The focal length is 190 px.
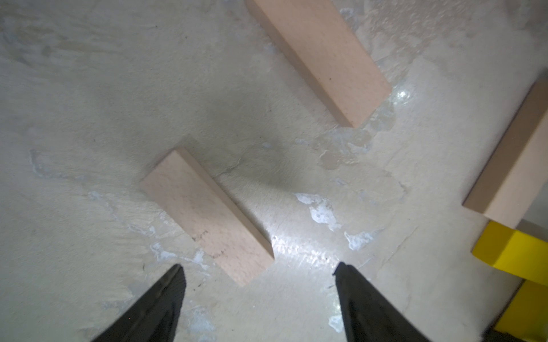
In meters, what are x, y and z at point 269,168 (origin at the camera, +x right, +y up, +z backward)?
(0.001, -0.001, -0.126)

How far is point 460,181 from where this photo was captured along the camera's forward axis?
139 millimetres

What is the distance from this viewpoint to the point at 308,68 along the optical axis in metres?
0.104

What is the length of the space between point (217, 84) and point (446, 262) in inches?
8.36

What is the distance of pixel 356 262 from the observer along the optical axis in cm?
14.6

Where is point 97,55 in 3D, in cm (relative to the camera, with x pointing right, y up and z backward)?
(-9.4, 5.8, -10.6)

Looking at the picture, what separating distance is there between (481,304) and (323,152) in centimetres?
19.1

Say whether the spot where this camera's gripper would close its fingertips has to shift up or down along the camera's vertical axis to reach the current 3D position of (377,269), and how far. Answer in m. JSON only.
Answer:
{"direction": "down", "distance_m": 0.024}

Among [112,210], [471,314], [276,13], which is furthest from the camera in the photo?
[471,314]

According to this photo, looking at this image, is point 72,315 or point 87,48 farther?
point 72,315

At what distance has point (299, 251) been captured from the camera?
14.0 cm

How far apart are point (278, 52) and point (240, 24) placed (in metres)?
0.026

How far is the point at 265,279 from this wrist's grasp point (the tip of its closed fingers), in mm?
55

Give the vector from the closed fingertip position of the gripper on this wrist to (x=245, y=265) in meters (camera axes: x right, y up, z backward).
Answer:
(-0.014, -0.009, -0.028)

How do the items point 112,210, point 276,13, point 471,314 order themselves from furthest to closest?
1. point 471,314
2. point 112,210
3. point 276,13

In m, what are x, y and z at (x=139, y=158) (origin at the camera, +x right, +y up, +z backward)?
(-0.079, 0.005, -0.119)

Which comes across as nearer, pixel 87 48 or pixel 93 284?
pixel 87 48

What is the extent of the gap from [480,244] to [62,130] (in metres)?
0.297

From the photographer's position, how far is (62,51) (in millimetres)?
104

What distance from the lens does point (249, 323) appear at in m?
0.149

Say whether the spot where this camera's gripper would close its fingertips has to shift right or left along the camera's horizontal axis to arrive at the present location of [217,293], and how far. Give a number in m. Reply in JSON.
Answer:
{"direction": "left", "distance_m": 0.037}

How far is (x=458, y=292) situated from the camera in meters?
0.160

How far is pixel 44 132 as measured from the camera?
11.1cm

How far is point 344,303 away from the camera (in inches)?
3.40

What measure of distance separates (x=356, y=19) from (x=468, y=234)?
17.1cm

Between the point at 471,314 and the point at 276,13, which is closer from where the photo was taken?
the point at 276,13

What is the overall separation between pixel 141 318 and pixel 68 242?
106 millimetres
